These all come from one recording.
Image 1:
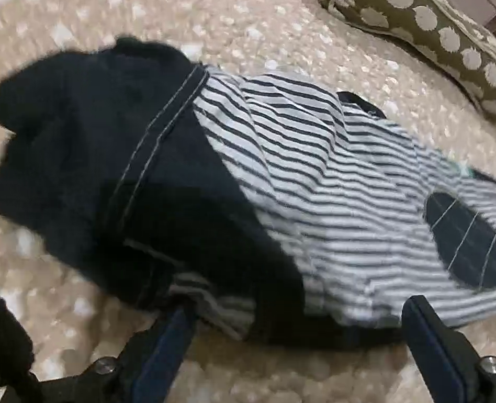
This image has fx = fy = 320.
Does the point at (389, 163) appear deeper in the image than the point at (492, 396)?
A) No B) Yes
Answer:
B
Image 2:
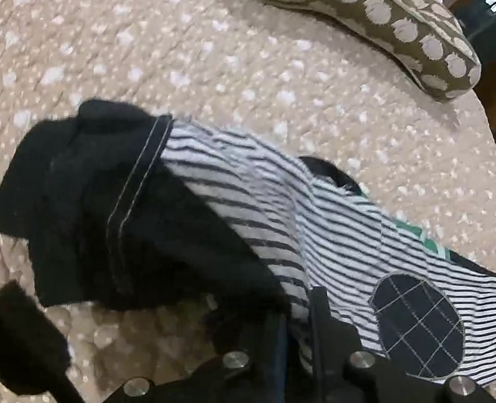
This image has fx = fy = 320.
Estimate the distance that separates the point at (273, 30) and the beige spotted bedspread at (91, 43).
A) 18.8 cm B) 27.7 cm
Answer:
A
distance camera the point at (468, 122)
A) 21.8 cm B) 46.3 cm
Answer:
B
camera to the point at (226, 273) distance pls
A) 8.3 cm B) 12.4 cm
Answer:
B
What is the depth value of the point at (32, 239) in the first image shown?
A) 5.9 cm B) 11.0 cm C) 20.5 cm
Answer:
B
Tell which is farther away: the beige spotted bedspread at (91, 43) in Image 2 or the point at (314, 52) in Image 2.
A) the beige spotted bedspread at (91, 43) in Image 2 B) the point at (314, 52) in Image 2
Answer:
B
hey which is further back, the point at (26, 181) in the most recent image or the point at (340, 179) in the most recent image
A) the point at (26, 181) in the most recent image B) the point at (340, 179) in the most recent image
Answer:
B
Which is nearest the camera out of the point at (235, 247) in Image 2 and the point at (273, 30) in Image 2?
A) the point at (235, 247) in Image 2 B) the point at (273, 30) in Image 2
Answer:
A
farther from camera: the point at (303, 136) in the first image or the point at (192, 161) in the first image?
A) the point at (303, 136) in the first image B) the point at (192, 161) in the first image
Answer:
A
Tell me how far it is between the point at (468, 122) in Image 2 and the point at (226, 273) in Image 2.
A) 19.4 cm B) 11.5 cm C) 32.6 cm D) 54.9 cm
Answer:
D
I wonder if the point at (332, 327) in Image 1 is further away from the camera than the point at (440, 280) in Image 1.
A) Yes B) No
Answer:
B
